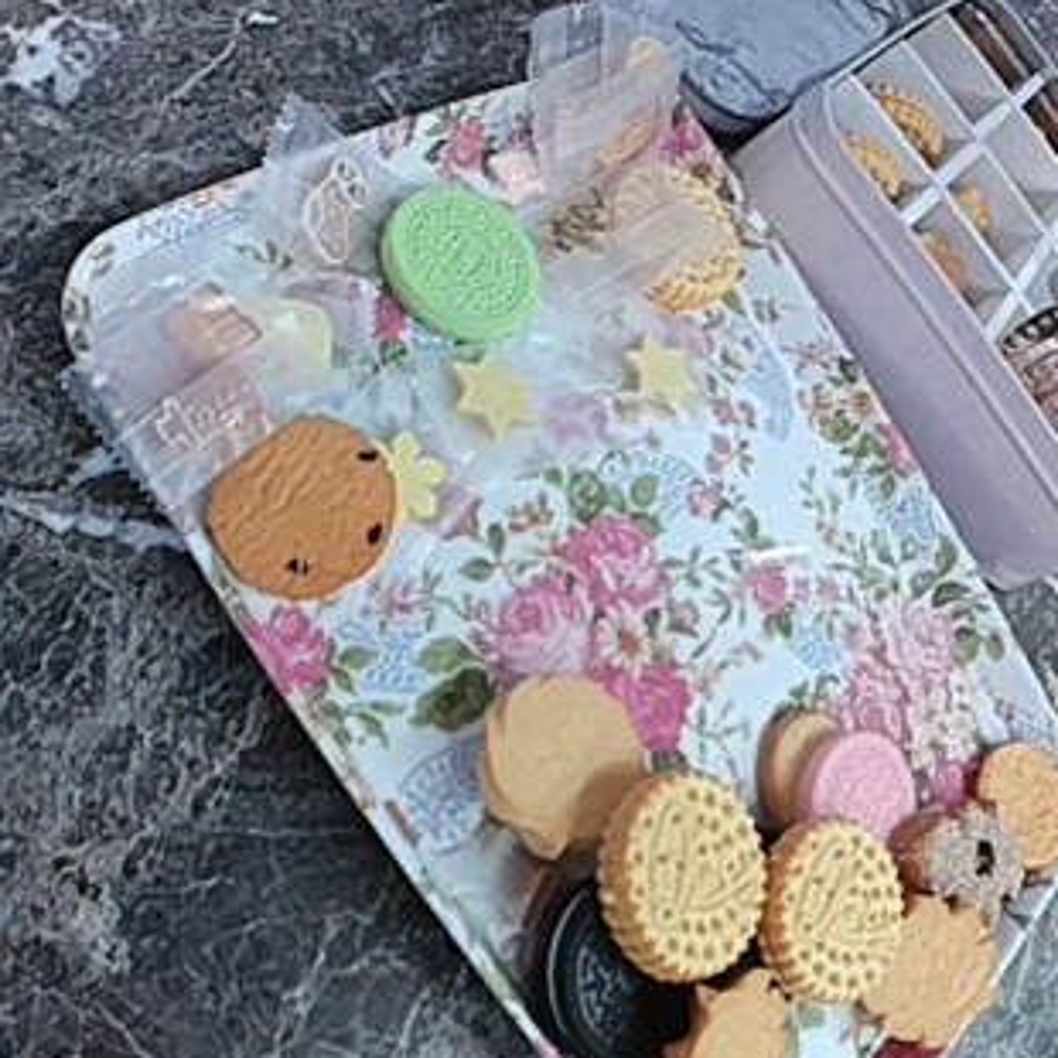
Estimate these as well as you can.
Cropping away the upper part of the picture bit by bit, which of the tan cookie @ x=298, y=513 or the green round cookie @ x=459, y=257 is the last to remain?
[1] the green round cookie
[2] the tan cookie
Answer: 2
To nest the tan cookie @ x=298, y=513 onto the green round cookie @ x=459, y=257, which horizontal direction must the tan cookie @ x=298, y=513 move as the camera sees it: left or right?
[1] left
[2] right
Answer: 2
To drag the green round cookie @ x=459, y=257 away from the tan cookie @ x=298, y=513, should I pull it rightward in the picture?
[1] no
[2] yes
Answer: 2
